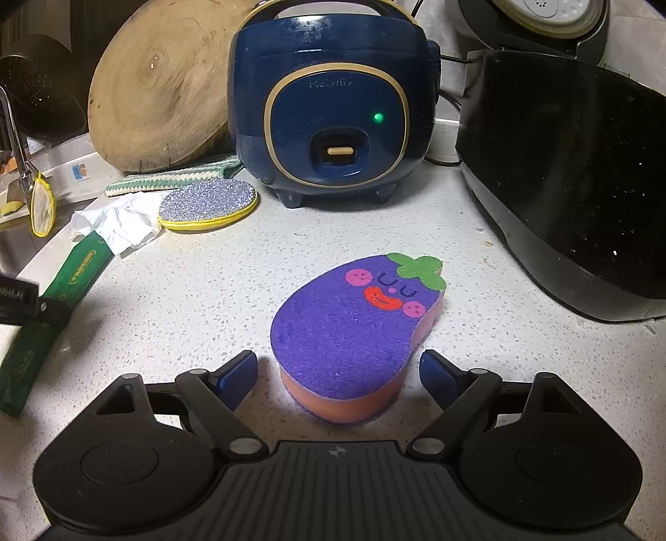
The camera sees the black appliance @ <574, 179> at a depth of 13.8cm.
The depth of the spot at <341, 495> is 4.2cm.
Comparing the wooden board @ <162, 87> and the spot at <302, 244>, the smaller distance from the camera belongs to the spot at <302, 244>.
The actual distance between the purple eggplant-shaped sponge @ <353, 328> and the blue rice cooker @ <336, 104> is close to 16.8cm.
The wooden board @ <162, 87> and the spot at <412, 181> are 38.8cm apart.
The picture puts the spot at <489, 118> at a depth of 22.7cm.
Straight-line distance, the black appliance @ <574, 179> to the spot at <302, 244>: 20.6cm.
